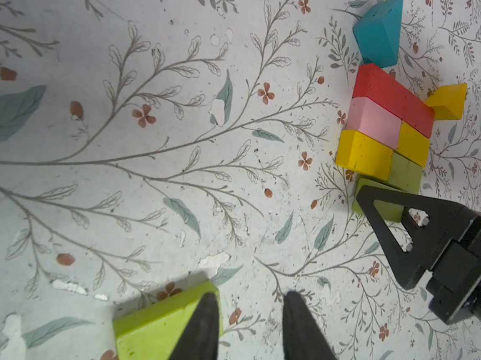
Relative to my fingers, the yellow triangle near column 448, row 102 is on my right.
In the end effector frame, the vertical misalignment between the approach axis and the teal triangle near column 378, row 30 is 7 centimeters up.
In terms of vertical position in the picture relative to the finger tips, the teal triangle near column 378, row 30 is further up.
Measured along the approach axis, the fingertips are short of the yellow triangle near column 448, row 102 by 23 centimeters.
